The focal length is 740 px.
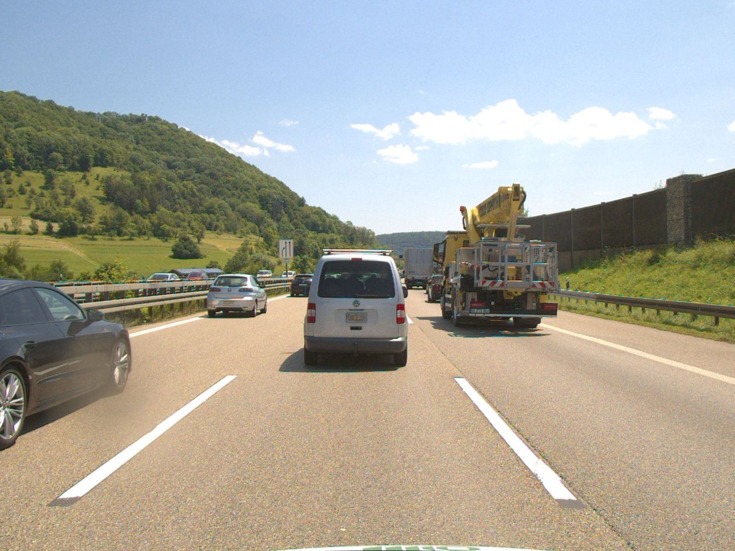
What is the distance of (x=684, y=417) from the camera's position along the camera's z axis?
7.90m

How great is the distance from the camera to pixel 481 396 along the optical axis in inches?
371

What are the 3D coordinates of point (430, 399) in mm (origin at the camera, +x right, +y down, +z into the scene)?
(761, 1435, 8995)

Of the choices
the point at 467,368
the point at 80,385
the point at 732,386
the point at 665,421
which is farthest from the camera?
the point at 467,368

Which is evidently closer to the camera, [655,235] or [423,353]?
[423,353]

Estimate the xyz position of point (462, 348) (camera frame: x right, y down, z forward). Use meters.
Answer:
(1.96, 1.43, 15.25)

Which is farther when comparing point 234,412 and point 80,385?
point 80,385

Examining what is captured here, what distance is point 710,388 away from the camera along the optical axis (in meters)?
9.89

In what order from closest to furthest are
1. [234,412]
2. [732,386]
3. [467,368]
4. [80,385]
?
[234,412] → [80,385] → [732,386] → [467,368]

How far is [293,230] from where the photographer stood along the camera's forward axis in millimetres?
65148

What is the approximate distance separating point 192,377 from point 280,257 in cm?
5463

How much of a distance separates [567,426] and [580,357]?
648 cm

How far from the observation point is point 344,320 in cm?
1161

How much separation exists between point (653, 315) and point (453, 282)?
6387 mm

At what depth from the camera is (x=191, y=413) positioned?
8061 millimetres

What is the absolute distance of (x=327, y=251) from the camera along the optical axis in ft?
43.4

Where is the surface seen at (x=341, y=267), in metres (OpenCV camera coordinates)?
(-0.48, -0.14, 13.76)

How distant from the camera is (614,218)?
45446mm

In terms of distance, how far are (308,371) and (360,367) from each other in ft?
3.41

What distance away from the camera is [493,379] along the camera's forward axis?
1067 centimetres

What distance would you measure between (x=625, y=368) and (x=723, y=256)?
1907 cm

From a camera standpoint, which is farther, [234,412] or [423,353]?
[423,353]

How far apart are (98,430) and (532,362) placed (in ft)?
25.9
